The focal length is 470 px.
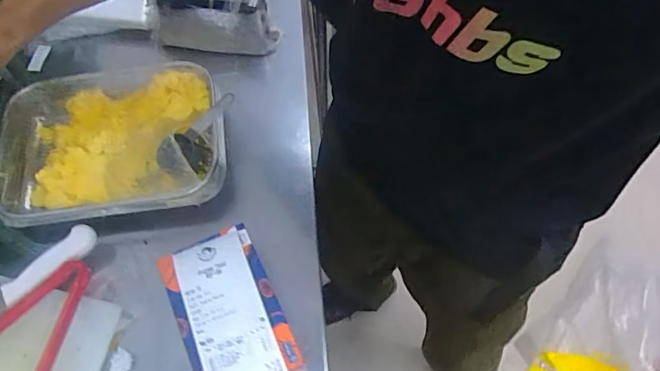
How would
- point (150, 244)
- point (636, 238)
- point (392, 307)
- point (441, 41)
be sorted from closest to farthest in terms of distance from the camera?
point (441, 41) → point (636, 238) → point (150, 244) → point (392, 307)

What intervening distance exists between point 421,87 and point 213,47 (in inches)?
13.38

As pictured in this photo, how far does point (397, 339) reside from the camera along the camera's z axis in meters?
1.343

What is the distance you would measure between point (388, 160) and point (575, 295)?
0.262m

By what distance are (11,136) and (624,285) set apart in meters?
0.755

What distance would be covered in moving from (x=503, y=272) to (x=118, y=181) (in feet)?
1.577

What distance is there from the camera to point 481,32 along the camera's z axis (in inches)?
10.77

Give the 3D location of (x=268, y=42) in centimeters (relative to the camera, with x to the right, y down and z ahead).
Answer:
(-9.7, -21.5, 72.6)

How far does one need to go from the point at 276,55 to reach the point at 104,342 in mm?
486

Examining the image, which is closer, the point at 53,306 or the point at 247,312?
the point at 247,312

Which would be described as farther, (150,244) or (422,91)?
(150,244)

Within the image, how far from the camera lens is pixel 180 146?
584mm

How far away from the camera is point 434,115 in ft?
1.631

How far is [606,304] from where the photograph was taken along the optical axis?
521mm

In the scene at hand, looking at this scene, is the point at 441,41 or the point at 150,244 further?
the point at 150,244

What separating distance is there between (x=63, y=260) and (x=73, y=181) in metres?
0.104

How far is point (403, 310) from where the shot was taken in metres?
1.386

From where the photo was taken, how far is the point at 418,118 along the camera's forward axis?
0.502 m

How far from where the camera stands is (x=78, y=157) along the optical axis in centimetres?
59.6

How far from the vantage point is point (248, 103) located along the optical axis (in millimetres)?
720

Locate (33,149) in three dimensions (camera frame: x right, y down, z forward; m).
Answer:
(-0.422, -0.051, 0.632)

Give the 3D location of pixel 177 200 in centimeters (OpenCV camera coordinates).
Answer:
(-19.0, 1.9, 56.8)

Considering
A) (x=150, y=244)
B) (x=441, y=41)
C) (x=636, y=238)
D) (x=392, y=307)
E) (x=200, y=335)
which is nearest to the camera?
(x=441, y=41)
